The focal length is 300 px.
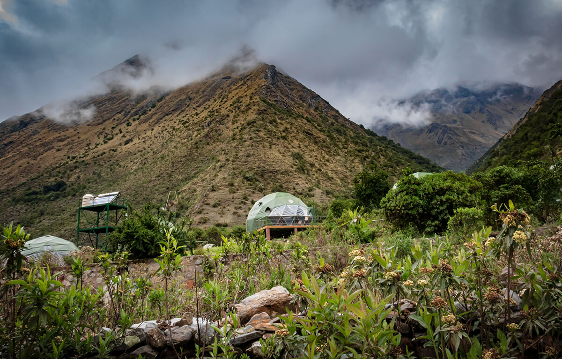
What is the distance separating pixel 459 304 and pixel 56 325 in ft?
11.2

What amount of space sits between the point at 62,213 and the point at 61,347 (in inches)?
1841

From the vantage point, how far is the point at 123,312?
2.78 metres

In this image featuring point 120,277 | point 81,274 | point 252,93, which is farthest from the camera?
point 252,93

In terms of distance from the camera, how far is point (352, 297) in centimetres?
179

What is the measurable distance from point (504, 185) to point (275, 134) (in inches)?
1277

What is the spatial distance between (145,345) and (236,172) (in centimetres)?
3115

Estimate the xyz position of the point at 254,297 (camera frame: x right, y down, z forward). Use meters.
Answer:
(-0.33, 1.43, 3.61)

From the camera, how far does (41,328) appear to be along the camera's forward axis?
239 cm

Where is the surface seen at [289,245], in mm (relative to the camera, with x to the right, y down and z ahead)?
(248, 2007, 9016)

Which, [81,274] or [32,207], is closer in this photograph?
[81,274]

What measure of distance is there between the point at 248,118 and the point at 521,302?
43.0 meters

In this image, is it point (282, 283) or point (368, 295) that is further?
point (282, 283)

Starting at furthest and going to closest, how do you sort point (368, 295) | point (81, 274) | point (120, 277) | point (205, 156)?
point (205, 156) → point (120, 277) → point (81, 274) → point (368, 295)

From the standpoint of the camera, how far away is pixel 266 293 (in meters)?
3.62

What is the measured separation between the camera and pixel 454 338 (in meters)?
2.03

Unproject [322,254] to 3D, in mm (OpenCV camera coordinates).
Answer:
(977, 1741, 6938)

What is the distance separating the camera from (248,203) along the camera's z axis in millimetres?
29875

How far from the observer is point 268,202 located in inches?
958

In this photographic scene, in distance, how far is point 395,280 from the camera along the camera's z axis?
2.15 meters

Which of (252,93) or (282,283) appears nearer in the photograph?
(282,283)

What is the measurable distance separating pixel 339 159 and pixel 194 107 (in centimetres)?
3140

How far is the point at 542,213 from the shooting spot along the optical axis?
9133 millimetres
